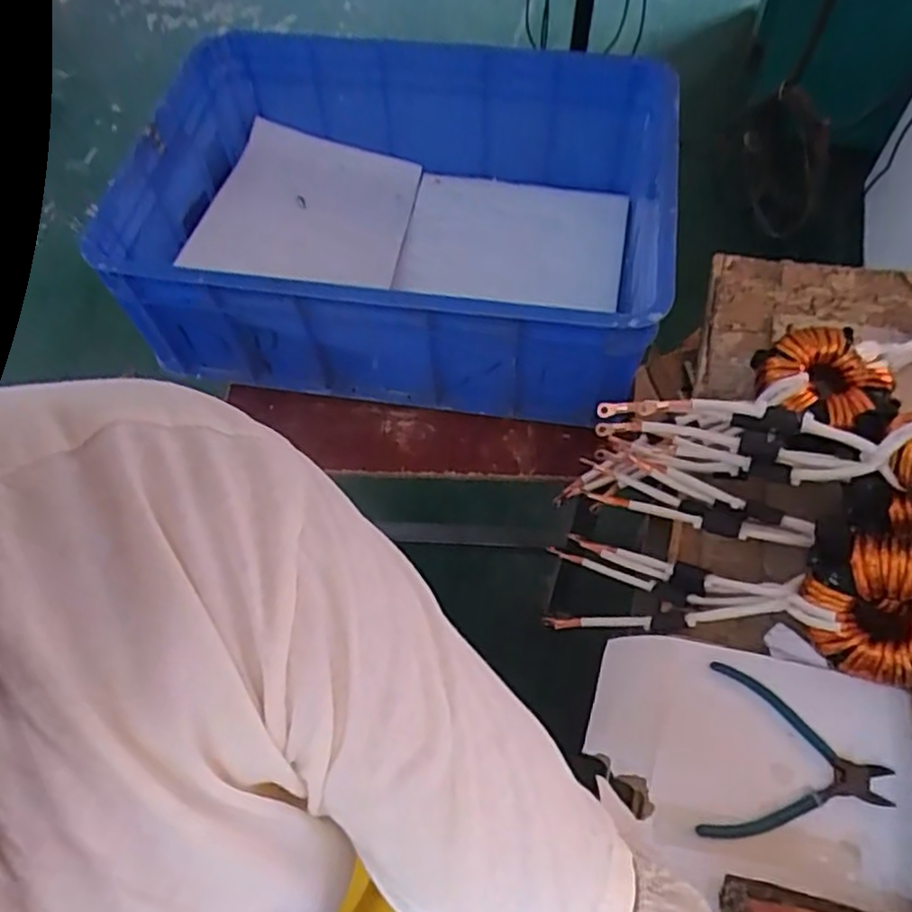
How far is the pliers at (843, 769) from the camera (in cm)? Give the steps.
Opposite edges: (711, 663), (894, 806)
Physical size across the line of sight ≈ 17.7 cm
Size in the image = √((894 − 711)² + (806 − 663)²) = 232 px
Focal length ≈ 710 px
Distance from the camera = focal length × physical size / size in the image = 710 × 17.7 / 232 = 54.2 cm
